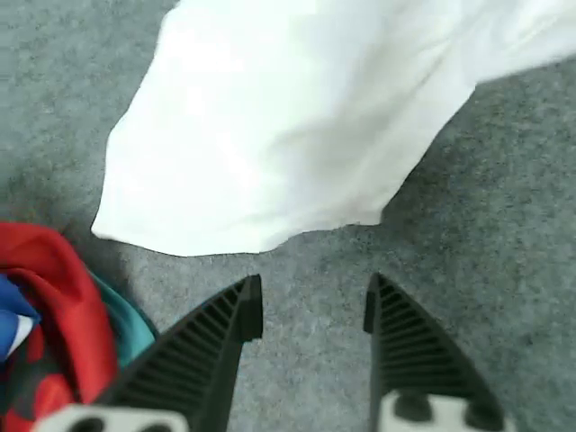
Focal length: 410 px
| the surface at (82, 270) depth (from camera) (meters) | 0.23 |
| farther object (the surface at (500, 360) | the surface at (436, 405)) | surface at (500, 360) |
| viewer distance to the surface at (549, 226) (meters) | 0.22 |
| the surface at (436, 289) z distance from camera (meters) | 0.22 |
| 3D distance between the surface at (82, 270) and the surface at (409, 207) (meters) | 0.19 |
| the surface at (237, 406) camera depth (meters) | 0.24 |
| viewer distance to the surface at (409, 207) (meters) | 0.23 |
